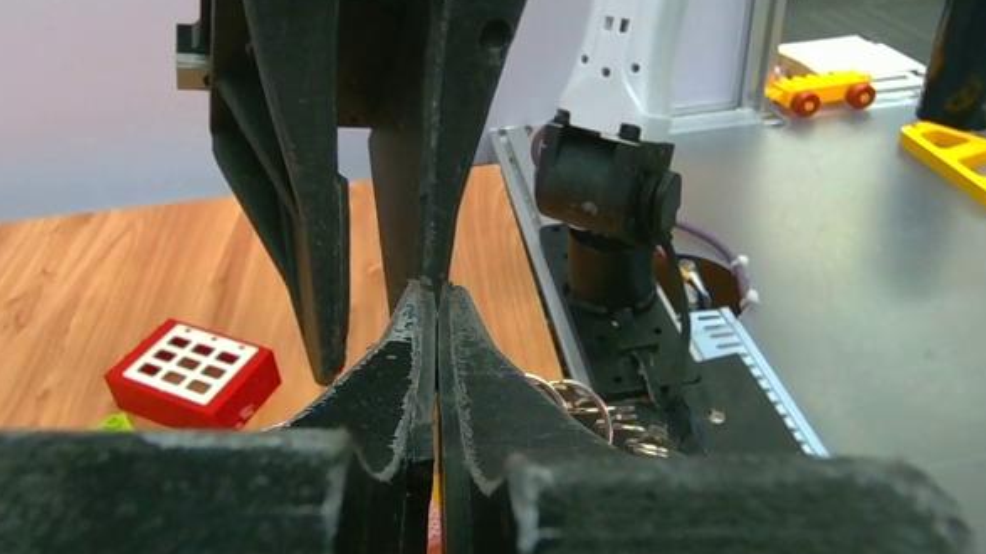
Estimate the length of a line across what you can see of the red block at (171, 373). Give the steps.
Real span ~ 10.2 cm
Opposite edges: (122, 358), (262, 401)
Apparent span = sqrt((262 - 122)**2 + (401 - 358)**2) = 146 px
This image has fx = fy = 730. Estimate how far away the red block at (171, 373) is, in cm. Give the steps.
Depth = focal length * real span / apparent span = 730 * 10.2 / 146 = 51.0 cm
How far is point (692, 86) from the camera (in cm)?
80.2
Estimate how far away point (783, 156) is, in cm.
71.1
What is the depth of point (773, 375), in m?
0.477
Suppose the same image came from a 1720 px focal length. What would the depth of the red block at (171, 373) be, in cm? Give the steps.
Depth = focal length * real span / apparent span = 1720 * 10.2 / 146 = 120.2 cm
